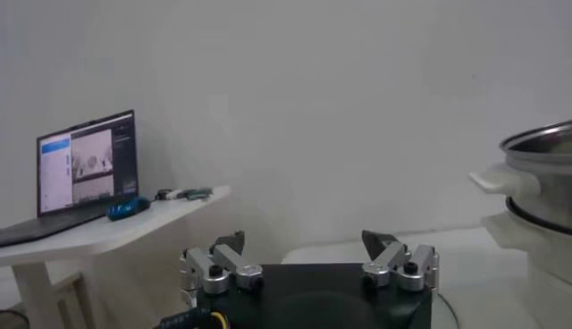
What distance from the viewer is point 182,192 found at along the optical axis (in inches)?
24.31

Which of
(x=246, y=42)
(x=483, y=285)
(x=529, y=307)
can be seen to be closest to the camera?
(x=529, y=307)

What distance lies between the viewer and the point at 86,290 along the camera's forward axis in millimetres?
940

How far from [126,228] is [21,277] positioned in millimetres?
411

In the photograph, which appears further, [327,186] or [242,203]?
[242,203]

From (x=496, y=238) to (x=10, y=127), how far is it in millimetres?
1293

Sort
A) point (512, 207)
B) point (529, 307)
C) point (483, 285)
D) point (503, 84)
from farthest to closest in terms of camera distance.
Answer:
point (503, 84) → point (483, 285) → point (529, 307) → point (512, 207)

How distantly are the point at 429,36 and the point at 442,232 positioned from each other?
428 mm

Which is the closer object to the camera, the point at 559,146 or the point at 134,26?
the point at 559,146

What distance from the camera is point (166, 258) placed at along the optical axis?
0.855 metres

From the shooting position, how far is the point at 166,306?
877mm

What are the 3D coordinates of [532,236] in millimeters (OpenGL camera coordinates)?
(241, -68, -287)

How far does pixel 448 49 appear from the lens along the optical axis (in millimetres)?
606

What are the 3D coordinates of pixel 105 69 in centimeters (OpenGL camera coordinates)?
(-51.4, 27.4, -81.3)

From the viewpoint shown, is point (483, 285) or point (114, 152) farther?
point (114, 152)

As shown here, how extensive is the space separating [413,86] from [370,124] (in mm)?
120

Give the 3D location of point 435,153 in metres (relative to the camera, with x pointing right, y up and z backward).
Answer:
(0.325, 0.031, -0.647)

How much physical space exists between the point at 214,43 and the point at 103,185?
44.5 cm

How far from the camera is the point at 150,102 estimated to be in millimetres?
795

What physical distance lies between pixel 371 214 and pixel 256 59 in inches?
18.26

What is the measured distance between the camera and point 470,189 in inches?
25.28

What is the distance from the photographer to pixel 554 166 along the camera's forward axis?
0.254m

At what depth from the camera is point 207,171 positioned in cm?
78.5
